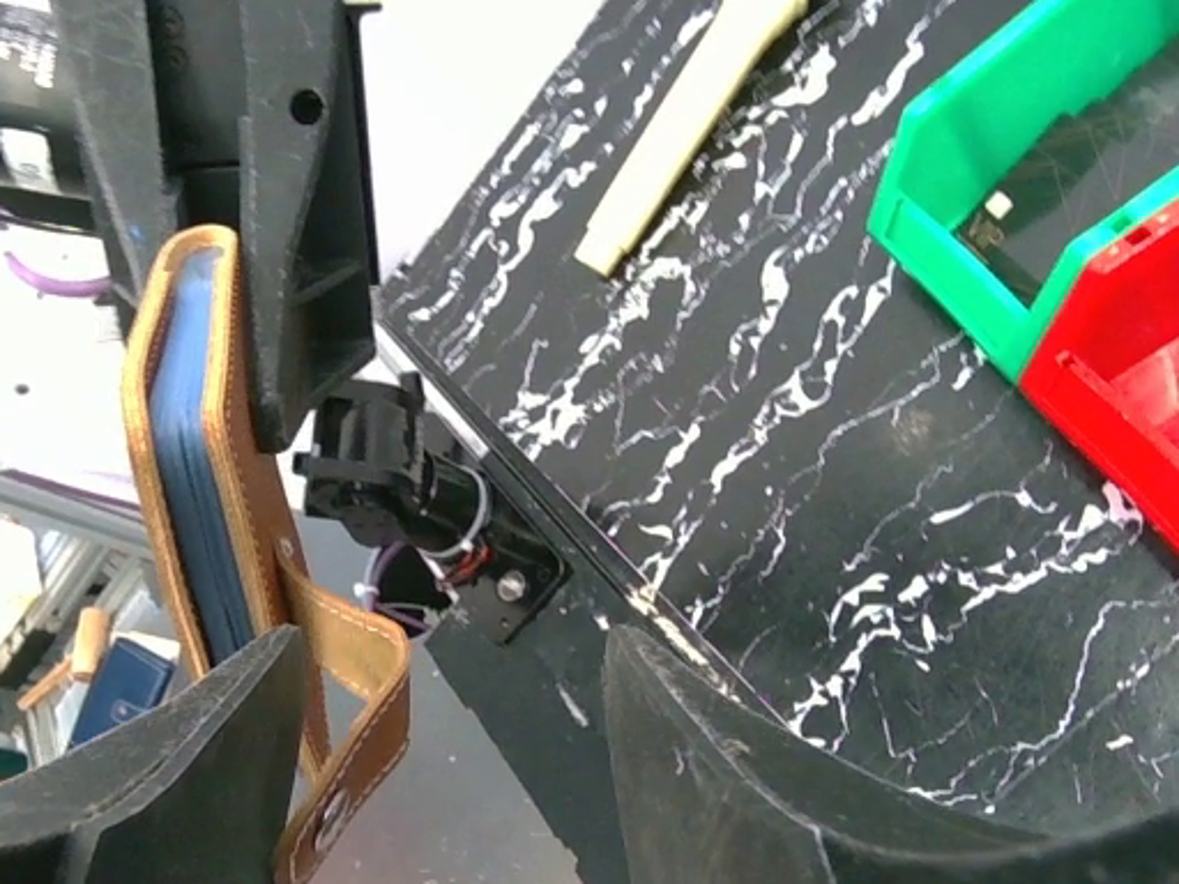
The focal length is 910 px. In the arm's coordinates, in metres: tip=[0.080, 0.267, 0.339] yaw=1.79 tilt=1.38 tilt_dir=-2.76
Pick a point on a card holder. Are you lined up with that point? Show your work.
Card holder: at (222, 530)
Spot straight below the gripper: (982, 840)
Error right in the image ≈ -0.015 m
Error up in the image ≈ 0.014 m
Image right, in the arm's axes = (cos(yaw), sin(yaw)) = (cos(1.79), sin(1.79)) = (-0.217, 0.976)
Image up, in the arm's axes = (-sin(yaw), cos(yaw)) = (-0.976, -0.217)
Move = error right × image right + error up × image up = -0.015 × (-0.217, 0.976) + 0.014 × (-0.976, -0.217) = (-0.010, -0.018) m
Target = tip + move = (0.080, 0.267) + (-0.010, -0.018) = (0.070, 0.249) m
Distance to move = √((-0.010)² + (-0.018)²) = 0.021 m
Lined up (within 0.02 m)? 0.021 ≥ 0.02, so no
